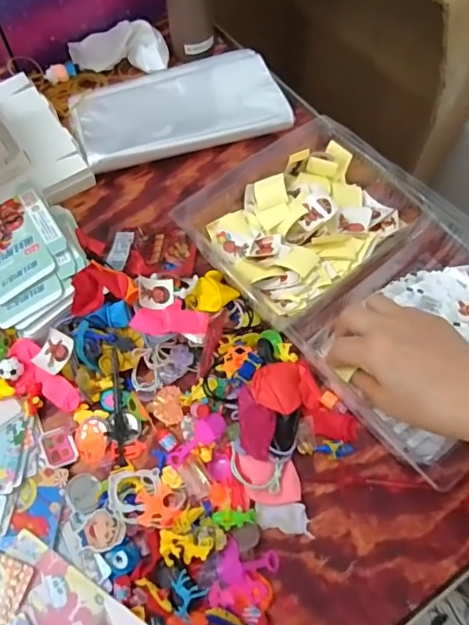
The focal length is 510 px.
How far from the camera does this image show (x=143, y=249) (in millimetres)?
518

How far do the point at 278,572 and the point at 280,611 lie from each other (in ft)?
0.08

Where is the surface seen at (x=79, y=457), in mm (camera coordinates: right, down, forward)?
(-134, 124, 436)

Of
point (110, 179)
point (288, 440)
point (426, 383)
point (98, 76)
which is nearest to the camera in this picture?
point (426, 383)

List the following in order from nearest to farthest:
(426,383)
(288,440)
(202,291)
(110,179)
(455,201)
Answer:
(426,383), (288,440), (202,291), (110,179), (455,201)

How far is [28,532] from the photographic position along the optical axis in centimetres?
39.2

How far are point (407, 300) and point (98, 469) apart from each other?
32.0cm

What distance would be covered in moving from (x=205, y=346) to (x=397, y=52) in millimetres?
715

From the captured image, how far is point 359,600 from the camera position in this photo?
39.7cm

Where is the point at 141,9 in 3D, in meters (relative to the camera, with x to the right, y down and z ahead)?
(-0.131, -0.426, 0.681)

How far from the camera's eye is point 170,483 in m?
0.42

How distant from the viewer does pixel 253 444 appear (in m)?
0.42

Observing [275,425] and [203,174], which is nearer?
[275,425]

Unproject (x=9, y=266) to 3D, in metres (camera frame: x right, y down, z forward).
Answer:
(-0.213, -0.044, 0.464)

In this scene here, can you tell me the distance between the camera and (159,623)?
381 mm

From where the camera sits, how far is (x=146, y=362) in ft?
1.52

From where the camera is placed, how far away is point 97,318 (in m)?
0.45

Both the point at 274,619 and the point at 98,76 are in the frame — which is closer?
the point at 274,619

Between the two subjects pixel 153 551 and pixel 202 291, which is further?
pixel 202 291

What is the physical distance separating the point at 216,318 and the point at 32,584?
0.26 metres

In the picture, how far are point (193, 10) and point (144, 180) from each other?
233mm

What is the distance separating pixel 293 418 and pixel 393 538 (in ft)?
0.38

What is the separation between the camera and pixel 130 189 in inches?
22.25
